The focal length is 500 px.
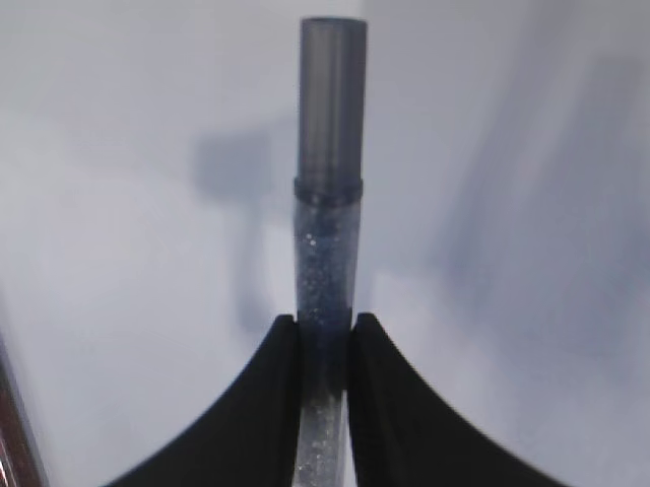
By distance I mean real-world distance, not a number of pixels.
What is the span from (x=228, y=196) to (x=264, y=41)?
5.6 cm

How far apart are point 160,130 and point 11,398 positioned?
0.411ft

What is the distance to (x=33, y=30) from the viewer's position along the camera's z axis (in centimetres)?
17.7

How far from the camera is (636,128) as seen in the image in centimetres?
16.5

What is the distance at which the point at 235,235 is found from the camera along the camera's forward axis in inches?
7.34

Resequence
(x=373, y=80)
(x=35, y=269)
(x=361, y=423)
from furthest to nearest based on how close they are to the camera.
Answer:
(x=35, y=269) > (x=373, y=80) > (x=361, y=423)

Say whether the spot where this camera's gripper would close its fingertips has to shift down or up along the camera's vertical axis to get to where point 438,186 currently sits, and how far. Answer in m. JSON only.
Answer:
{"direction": "up", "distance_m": 0.039}

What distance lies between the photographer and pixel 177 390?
201mm

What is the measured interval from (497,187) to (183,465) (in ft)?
0.464

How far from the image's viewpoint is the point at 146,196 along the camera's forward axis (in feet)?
0.613

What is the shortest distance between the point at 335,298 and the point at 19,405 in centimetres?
17.4

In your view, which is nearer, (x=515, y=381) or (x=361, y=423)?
(x=361, y=423)

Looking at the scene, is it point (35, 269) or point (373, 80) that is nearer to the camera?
point (373, 80)

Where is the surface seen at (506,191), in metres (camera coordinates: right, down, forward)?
(0.062, -0.012, 0.173)

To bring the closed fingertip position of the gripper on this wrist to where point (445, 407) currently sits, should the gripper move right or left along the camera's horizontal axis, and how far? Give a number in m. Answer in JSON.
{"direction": "right", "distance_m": 0.020}

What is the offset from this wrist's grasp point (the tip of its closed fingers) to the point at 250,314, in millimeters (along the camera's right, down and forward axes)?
(-29, 9, 71)

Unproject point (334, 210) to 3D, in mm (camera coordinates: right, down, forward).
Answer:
(1, -3, 96)

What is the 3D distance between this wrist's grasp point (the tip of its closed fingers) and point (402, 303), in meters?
0.070

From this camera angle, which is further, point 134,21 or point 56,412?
point 56,412

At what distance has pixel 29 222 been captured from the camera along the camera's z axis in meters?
0.194

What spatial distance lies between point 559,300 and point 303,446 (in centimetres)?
11.2

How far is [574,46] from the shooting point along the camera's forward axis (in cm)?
16.1

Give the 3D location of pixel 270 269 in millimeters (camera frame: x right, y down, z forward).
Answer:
(-21, 17, 188)

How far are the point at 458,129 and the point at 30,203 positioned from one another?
16.1 cm

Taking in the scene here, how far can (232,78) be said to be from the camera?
0.174 m

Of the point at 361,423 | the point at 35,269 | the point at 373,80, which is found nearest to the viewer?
the point at 361,423

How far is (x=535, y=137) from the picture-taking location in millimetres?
168
